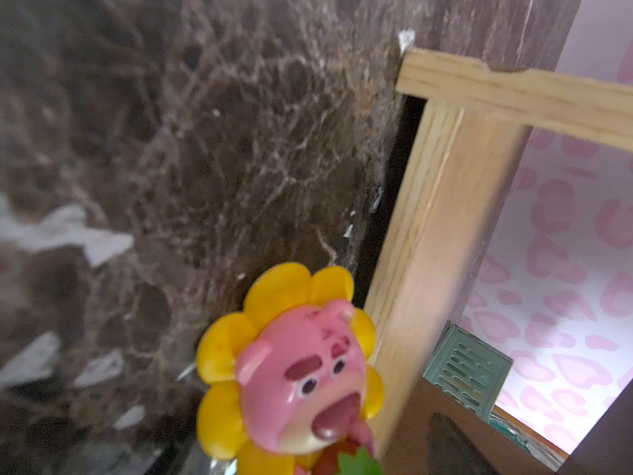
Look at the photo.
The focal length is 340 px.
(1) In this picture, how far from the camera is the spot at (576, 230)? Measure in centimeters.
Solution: 41.8
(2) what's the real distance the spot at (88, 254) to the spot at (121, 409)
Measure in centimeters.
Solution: 3.7
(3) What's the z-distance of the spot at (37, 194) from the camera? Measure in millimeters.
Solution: 45
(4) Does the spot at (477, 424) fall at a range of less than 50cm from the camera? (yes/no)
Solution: yes
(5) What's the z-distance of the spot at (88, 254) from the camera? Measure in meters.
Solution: 0.053
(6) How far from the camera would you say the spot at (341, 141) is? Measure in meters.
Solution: 0.094
